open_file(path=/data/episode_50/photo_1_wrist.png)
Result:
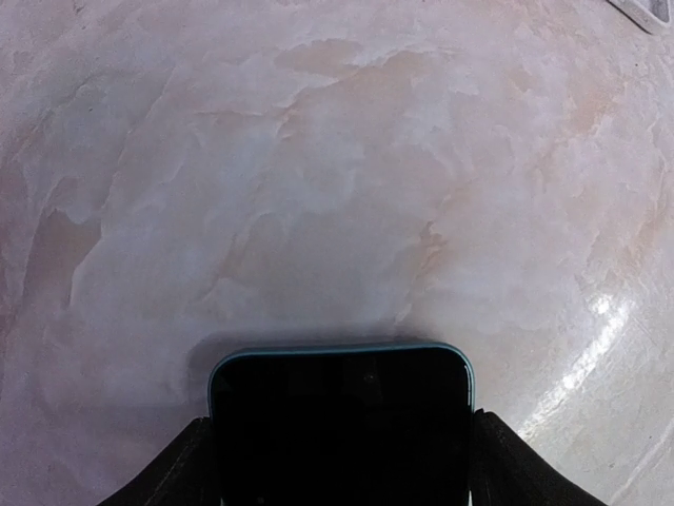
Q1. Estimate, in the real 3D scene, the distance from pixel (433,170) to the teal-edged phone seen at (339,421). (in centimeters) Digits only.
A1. 7.7

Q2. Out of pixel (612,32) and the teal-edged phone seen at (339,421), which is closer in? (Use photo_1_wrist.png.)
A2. teal-edged phone seen at (339,421)

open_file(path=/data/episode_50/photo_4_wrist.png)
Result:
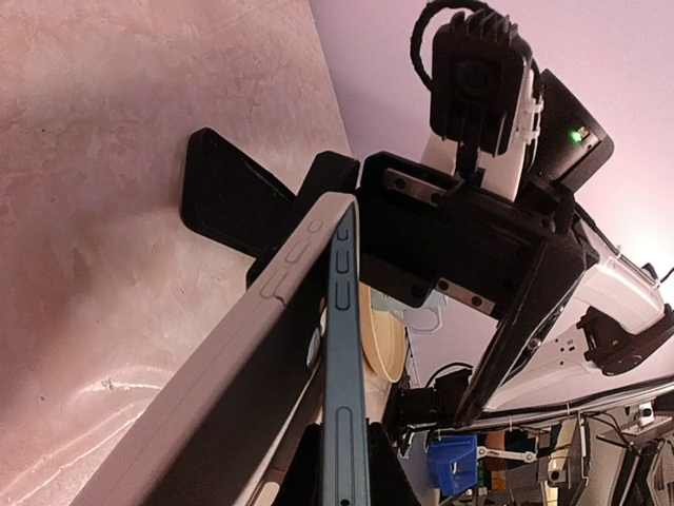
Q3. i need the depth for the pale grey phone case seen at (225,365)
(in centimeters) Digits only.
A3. 6.8

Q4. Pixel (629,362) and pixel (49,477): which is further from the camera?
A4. pixel (629,362)

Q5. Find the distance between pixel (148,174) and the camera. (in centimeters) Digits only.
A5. 19.2

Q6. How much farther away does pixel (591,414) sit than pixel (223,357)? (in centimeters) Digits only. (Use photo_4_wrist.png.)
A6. 62.7

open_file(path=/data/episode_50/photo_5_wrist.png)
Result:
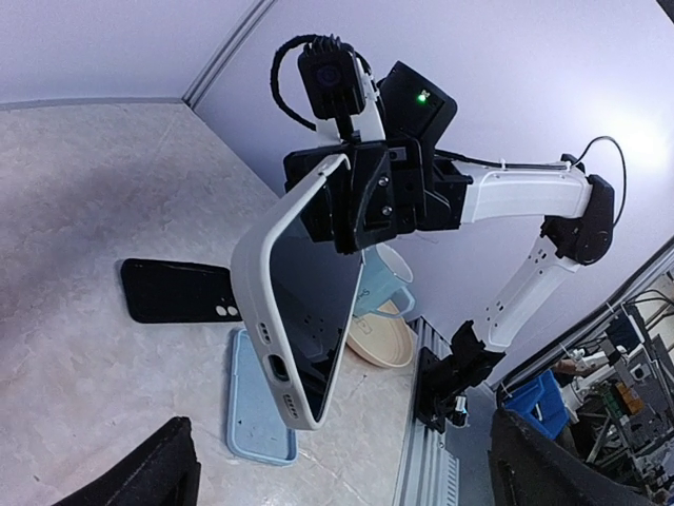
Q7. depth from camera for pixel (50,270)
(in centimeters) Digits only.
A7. 27.6

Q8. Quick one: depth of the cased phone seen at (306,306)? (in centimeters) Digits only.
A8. 12.1

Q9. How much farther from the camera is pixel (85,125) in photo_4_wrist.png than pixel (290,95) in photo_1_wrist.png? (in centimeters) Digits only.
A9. 4.0

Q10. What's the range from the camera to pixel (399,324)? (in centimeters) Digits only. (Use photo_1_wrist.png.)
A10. 10.4

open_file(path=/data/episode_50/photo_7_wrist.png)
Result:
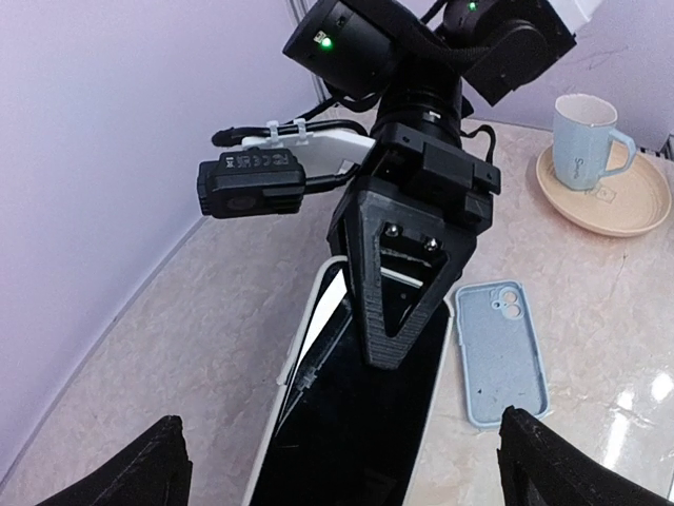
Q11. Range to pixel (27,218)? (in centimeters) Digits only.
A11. 38.1

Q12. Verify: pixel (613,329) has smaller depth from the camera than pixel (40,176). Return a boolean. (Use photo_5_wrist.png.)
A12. false

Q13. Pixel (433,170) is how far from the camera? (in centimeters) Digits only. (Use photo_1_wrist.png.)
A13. 10.9

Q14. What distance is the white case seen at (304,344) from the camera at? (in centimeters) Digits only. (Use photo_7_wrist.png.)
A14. 16.5

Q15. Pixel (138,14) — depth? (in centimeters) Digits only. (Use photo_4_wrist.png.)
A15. 18.6

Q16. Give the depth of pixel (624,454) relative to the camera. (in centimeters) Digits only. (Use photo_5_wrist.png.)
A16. 239.4

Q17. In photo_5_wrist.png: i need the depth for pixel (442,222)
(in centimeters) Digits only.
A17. 35.4

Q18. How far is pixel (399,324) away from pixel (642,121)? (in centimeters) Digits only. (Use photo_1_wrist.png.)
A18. 13.9

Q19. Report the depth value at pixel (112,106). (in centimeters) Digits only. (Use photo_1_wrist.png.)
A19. 10.8

